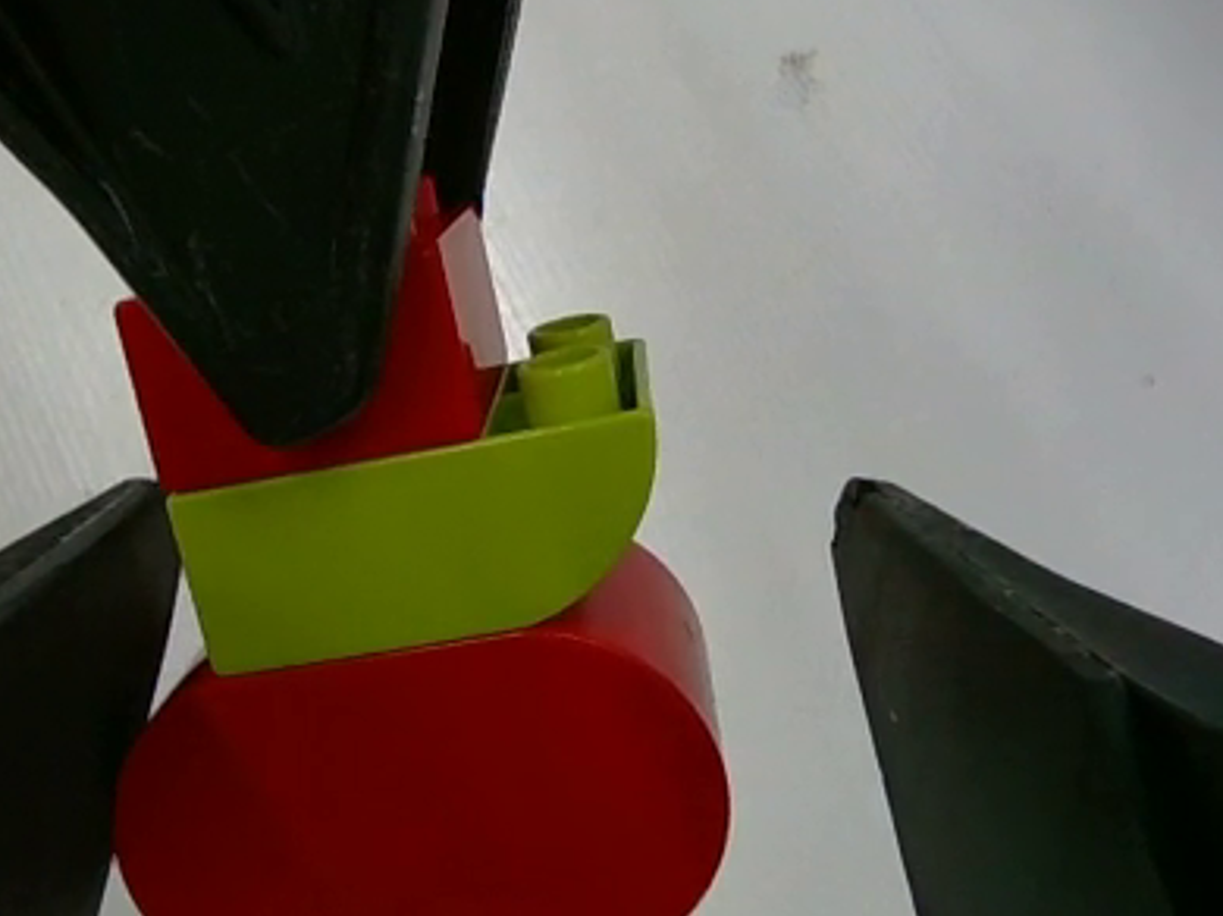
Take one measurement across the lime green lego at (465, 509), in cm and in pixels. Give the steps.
True span ≈ 4.5 cm
Endpoints: (192, 583), (653, 460)
Span in the image = √((653 - 192)² + (583 - 460)²) = 477 px
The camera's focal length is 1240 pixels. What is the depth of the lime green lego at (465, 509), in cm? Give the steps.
Distance = focal length × true span / span in the image = 1240 × 4.5 / 477 = 11.7 cm
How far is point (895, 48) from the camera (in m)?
0.398
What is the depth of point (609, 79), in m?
0.373
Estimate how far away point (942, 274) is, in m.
0.367
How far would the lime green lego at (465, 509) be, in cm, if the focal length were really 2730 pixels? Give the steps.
Distance = focal length × true span / span in the image = 2730 × 4.5 / 477 = 25.8 cm
